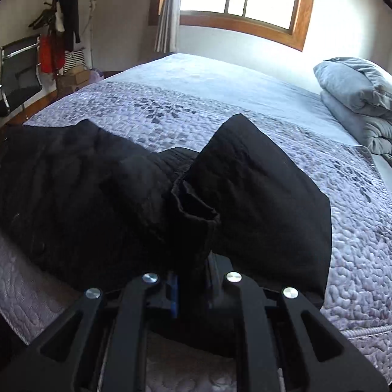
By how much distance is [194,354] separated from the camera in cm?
13.8

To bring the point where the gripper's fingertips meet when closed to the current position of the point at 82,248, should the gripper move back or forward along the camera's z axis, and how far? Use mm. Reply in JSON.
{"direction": "forward", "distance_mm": 41}

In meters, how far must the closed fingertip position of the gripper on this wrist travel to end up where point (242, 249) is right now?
0.039

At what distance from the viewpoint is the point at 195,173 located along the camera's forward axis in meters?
0.146

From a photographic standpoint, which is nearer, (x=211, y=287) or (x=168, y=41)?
(x=211, y=287)

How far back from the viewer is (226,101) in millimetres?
679

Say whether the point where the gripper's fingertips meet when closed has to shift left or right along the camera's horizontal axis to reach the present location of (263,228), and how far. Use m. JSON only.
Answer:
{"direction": "right", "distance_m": 0.057}

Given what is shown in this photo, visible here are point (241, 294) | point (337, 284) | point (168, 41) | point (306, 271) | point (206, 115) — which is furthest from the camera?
point (168, 41)

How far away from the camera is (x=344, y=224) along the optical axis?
0.876 feet

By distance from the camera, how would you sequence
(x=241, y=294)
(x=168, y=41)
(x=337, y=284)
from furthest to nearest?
(x=168, y=41) → (x=337, y=284) → (x=241, y=294)

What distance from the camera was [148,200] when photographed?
123 mm

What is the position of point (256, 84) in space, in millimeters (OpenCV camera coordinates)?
(377, -690, 956)

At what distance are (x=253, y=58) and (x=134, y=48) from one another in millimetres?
1560

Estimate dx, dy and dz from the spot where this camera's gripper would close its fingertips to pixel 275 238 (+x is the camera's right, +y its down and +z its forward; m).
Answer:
(0.068, -0.005, 0.013)

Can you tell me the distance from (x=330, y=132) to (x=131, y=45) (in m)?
2.558

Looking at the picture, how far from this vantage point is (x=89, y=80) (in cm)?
194.4

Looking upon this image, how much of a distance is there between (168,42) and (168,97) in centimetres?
166.9

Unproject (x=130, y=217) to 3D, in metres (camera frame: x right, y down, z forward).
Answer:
(-0.045, 0.014, 0.122)

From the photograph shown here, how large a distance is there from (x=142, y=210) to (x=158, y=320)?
0.235 ft

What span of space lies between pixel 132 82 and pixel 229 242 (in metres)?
0.901

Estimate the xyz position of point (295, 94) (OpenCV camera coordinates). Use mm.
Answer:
(679, -692, 1000)

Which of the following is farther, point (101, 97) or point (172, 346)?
point (101, 97)

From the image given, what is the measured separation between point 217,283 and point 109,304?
1.98 inches

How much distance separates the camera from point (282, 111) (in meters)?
0.728

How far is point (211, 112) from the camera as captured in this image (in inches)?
21.89

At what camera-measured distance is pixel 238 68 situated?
119.4 cm
